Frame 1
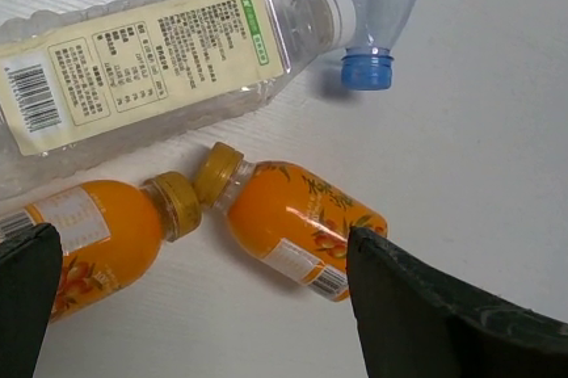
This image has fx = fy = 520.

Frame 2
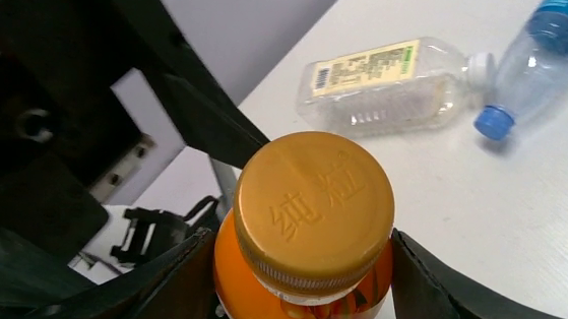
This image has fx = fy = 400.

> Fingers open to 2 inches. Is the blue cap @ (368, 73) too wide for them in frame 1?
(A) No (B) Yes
(A)
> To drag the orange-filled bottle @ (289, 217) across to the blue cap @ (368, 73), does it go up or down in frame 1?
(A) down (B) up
(B)
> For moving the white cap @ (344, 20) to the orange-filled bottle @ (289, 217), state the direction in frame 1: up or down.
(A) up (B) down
(B)
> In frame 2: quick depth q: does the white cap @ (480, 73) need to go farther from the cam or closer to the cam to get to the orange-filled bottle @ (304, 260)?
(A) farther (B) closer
(B)
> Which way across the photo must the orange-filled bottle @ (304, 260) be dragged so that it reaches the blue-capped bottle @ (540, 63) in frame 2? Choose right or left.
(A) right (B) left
(A)
